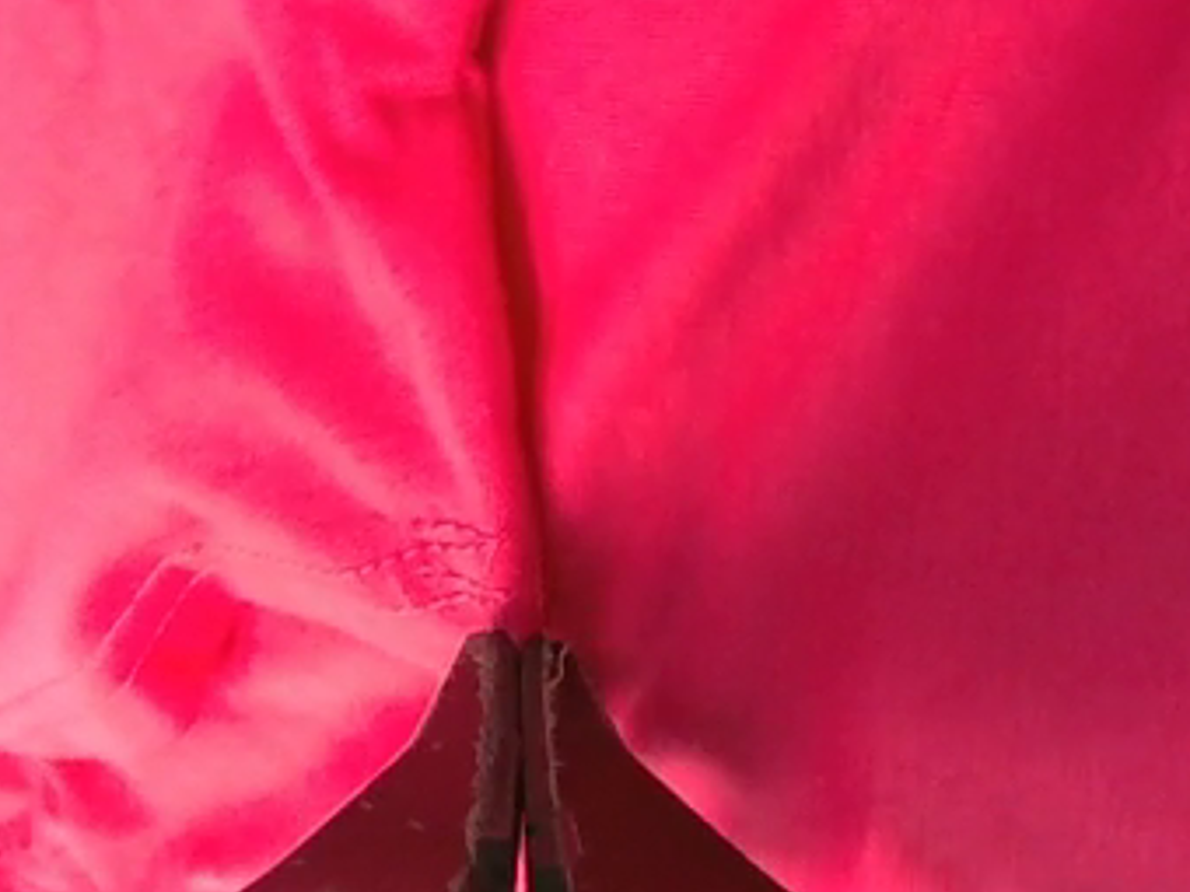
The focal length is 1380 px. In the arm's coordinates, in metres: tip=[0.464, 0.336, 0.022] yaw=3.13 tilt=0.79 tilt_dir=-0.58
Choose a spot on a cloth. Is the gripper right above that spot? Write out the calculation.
Cloth: at (978, 334)
Where the gripper would land: (533, 656)
Gap right in the picture ≈ 0.043 m
Gap up in the picture ≈ 0.048 m
Picture right, in the arm's axes = (cos(yaw), sin(yaw)) = (cos(3.13), sin(3.13)) = (-1.000, 0.012)
Picture up, in the arm's axes = (-sin(yaw), cos(yaw)) = (-0.012, -1.000)
Move = gap right * picture right + gap up * picture up = 0.043 * (-1.000, 0.012) + 0.048 * (-0.012, -1.000) = (-0.044, -0.047) m
Goal = tip + move = (0.464, 0.336) + (-0.044, -0.047) = (0.420, 0.289) m
Distance to move = sqrt((-0.044)^2 + (-0.047)^2) = 0.064 m
Lined up (within 0.02 m)? 0.064 >= 0.02, so no
